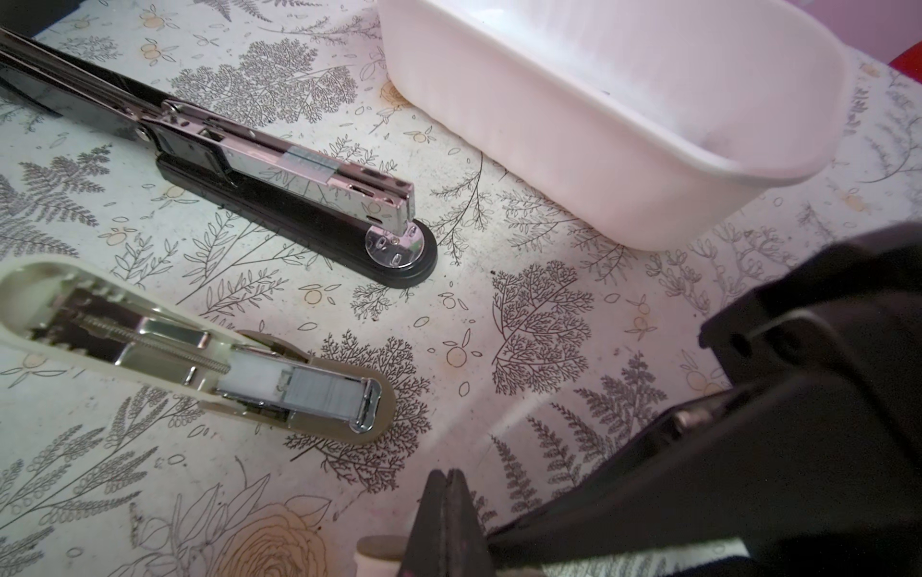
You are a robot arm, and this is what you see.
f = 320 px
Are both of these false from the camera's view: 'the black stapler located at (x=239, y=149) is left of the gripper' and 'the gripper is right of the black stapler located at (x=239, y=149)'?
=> no
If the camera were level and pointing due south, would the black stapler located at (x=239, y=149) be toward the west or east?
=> east
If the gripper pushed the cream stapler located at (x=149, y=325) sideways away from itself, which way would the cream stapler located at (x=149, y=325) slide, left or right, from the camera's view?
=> left
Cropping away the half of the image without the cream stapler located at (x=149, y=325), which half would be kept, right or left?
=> left
